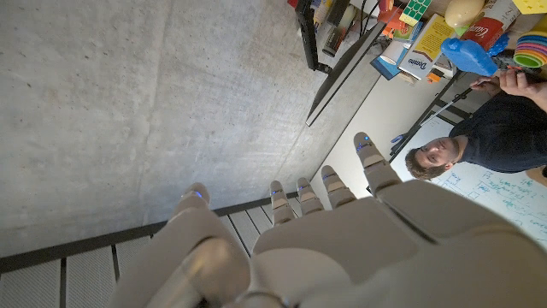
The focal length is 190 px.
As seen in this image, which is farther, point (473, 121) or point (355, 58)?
point (473, 121)

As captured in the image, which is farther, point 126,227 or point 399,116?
point 399,116

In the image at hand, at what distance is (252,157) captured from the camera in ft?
5.126

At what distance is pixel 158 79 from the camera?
0.838 metres

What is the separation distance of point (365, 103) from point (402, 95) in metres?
0.346

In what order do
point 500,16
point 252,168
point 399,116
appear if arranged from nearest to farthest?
point 500,16, point 252,168, point 399,116

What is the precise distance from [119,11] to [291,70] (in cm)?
89.1

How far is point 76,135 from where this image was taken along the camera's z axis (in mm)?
783

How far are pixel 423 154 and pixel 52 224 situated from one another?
2031 millimetres

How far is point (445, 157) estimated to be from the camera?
3.501ft

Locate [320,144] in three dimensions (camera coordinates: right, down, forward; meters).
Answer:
(0.512, -0.199, 2.126)

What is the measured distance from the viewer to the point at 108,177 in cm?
96.1

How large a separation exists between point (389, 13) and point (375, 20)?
0.460ft

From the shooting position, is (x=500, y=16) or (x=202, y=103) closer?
(x=500, y=16)

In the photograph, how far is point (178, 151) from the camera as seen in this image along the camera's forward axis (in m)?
1.108

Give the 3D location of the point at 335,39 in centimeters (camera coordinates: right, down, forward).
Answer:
(32.1, -59.8, 99.8)

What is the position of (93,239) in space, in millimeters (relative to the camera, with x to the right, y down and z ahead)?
(-1069, 415, 1119)

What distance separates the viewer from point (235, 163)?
4.862ft

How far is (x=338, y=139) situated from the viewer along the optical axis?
7.622ft

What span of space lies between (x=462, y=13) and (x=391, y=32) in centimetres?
37.7

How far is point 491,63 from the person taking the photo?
1.516 ft

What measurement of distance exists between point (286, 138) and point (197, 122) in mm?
828

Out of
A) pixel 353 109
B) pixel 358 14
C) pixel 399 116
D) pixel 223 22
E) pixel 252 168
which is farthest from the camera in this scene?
pixel 353 109
